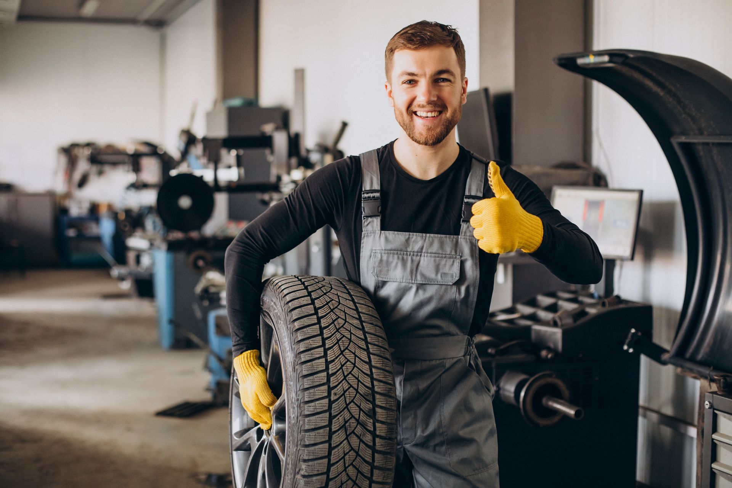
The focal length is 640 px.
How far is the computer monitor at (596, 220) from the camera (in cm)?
227.3
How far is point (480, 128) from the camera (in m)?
2.701
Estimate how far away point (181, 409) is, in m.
3.336
